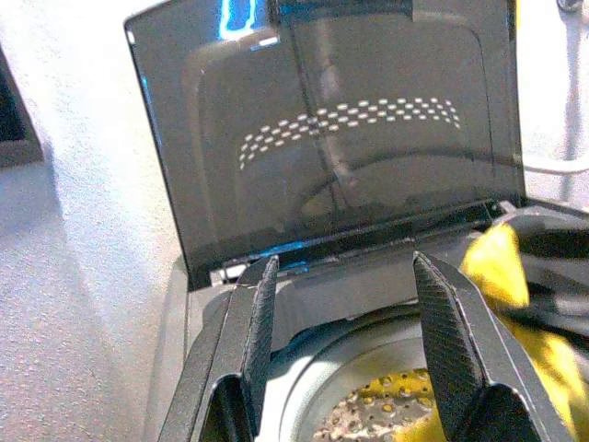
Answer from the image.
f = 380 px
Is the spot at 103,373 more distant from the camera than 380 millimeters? Yes
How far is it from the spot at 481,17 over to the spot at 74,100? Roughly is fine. Approx. 498 millimeters
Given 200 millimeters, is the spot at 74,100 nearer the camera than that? No
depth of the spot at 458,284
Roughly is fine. Approx. 86 millimeters
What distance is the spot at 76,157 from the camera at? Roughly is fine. Approx. 473 millimeters
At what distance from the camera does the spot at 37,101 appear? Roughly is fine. Approx. 447 millimeters
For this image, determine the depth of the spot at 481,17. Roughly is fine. Approx. 427 millimeters
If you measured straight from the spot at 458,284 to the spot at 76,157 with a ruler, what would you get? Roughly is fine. Approx. 509 millimeters
